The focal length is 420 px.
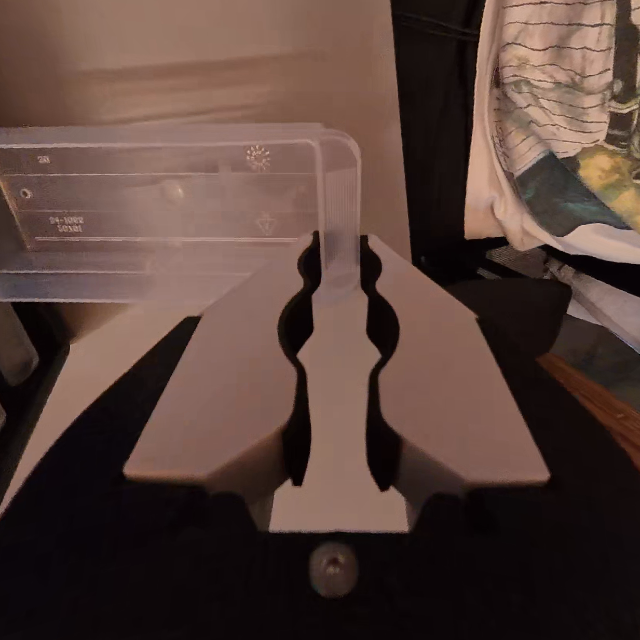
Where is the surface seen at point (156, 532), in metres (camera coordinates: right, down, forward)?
(-0.022, 0.028, 0.061)

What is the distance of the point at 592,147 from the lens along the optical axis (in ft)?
0.884

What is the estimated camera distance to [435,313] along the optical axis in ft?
0.319

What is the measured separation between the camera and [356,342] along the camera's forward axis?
1.113ft

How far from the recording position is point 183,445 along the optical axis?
7.2 cm

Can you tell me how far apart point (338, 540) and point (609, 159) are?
0.319 metres

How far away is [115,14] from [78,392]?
228 millimetres

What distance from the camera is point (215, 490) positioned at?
0.067 metres

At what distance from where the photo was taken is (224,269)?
16.3cm

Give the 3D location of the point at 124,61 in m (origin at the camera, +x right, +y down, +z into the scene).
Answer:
(-0.102, -0.137, 0.211)

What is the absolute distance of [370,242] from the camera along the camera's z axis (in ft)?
0.409

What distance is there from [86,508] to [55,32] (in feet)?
0.778

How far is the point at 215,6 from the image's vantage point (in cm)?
21.0

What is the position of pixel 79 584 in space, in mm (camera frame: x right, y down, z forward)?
(-29, 32, 56)

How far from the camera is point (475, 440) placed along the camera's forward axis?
7.1cm
